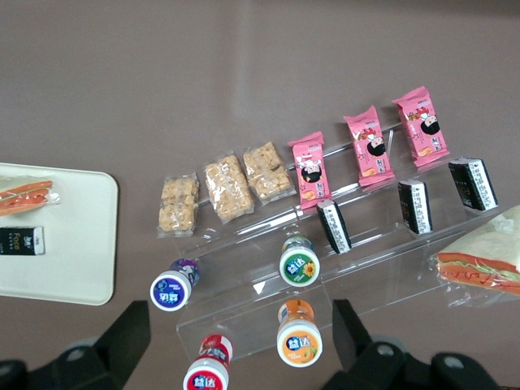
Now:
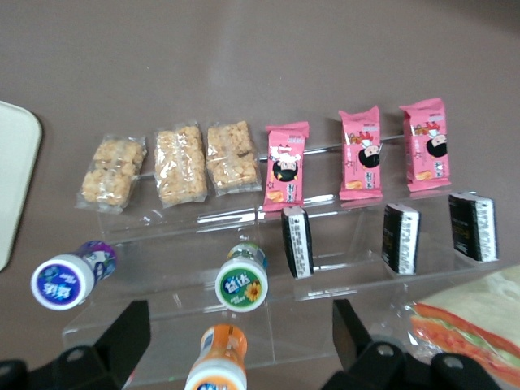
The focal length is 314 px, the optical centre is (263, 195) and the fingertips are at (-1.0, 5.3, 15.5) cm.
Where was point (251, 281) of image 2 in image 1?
[306, 262]
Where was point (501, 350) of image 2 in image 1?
[503, 271]
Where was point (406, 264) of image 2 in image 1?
[423, 225]
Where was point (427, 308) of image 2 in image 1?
[446, 255]
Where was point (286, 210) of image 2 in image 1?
[319, 204]
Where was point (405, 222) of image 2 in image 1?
[415, 192]
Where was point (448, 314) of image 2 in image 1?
[462, 255]
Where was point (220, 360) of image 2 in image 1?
[297, 320]
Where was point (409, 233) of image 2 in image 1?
[419, 201]
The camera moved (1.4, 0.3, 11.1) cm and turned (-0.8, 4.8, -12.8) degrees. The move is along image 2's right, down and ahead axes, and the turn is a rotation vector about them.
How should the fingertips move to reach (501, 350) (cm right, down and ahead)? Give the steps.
Same point in image 1: (503, 271)
Lens distortion: small
With the camera's turn undone = (503, 271) rotated by (0.8, -4.8, 12.8) degrees = (443, 308)
Shift in x = 443 - 501 = -58 px
Pixels from centre = 443 - 263 = 180 px
Depth = (focal length * move right - pixels from centre * move ahead) / shift = (314 * 1.4 - 180 * 11.1) / (-58) = (439.6 - 1998) / (-58) = -1558.4 / (-58) = 26.9 cm
Right of the camera ≈ 20.6 cm
Down from the camera ≈ 13.4 cm
From the fingertips = (right, down, depth) - fingertips = (20.6, 13.4, 26.9) - (-1.0, 5.3, 15.5) = (21.6, 8.1, 11.4) cm
Would the fingertips close on that exact spot? no
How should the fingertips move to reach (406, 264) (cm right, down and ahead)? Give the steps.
Same point in image 1: (423, 225)
Lens distortion: small
With the camera's turn undone = (423, 225) rotated by (0.8, -4.8, 12.8) degrees = (382, 250)
Shift in x = 382 - 406 = -24 px
Pixels from centre = 382 - 263 = 119 px
Depth = (focal length * move right - pixels from centre * move ahead) / shift = (314 * 1.4 - 119 * 11.1) / (-24) = (439.6 - 1320.9) / (-24) = -881.3 / (-24) = 36.7 cm
Right of the camera = (x - centre x) * depth / focal length = (406 - 263) * 36.7 / 314 = 16.7 cm
Down from the camera = (y - centre y) * depth / focal length = (264 - 195) * 36.7 / 314 = 8.1 cm
From the fingertips = (right, down, depth) - fingertips = (16.7, 8.1, 36.7) - (-1.0, 5.3, 15.5) = (17.7, 2.8, 21.2) cm
Would the fingertips close on that exact spot? no
